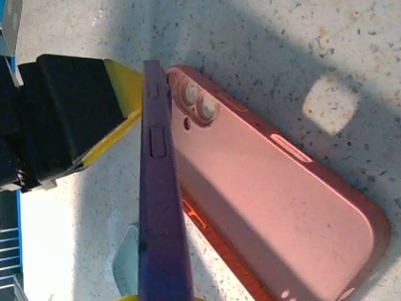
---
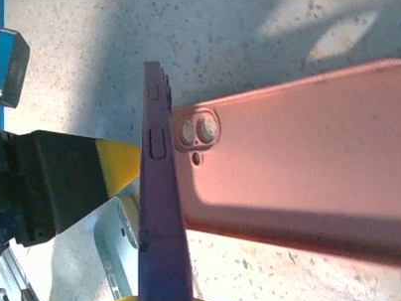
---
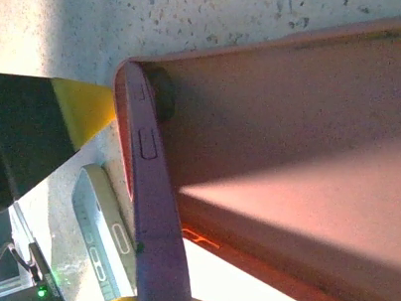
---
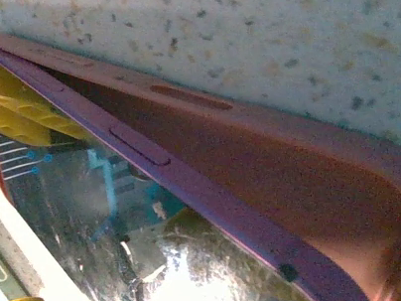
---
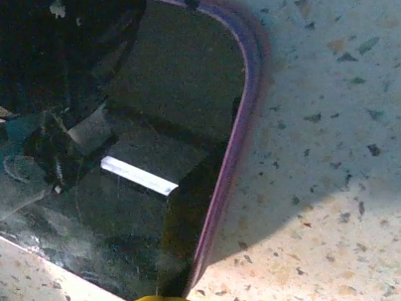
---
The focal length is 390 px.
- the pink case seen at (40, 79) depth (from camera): 8.7 cm
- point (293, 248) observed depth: 9.6 cm
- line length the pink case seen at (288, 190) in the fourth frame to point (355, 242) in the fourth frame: 1.7 cm
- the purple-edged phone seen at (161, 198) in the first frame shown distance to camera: 7.8 cm
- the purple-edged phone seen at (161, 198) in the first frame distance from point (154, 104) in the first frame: 4.2 cm
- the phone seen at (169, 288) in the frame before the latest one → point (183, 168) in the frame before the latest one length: 2.9 cm
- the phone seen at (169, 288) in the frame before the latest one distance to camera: 8.5 cm
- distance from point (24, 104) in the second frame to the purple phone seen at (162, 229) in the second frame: 49.7 cm
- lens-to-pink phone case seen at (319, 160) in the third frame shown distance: 10.7 cm
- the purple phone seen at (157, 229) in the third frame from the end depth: 7.0 cm
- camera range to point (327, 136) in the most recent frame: 8.6 cm
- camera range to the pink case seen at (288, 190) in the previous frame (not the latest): 8.7 cm
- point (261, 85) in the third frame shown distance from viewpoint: 11.9 cm
